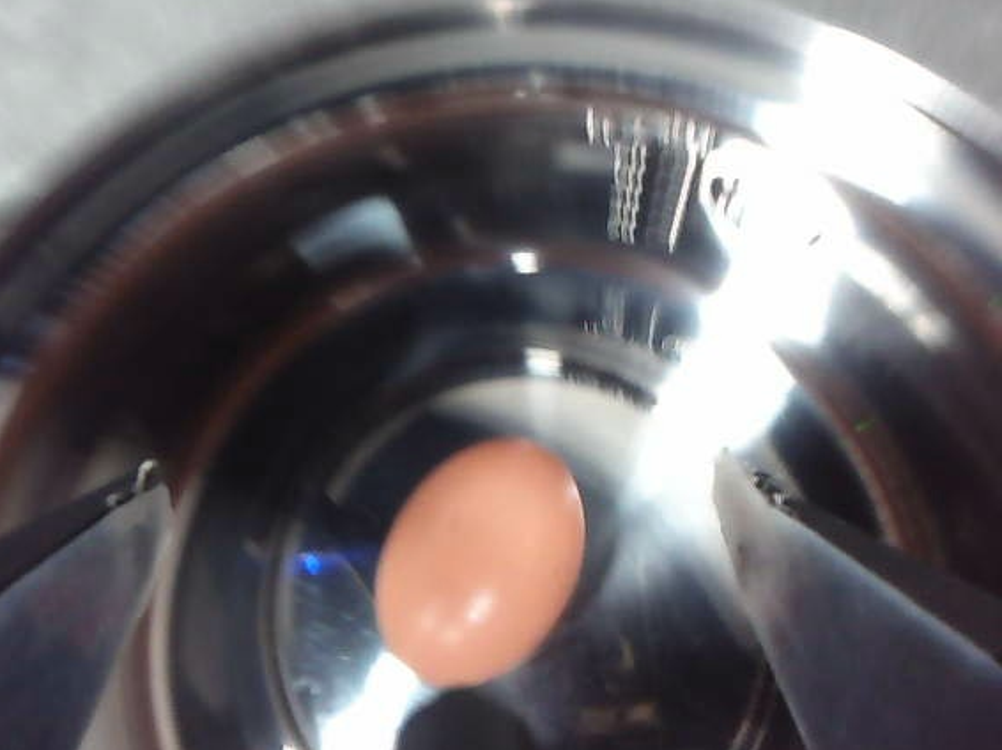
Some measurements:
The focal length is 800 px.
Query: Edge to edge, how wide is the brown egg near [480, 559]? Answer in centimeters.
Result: 4.2 cm
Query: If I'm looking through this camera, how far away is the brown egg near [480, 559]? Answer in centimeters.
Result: 16.8 cm
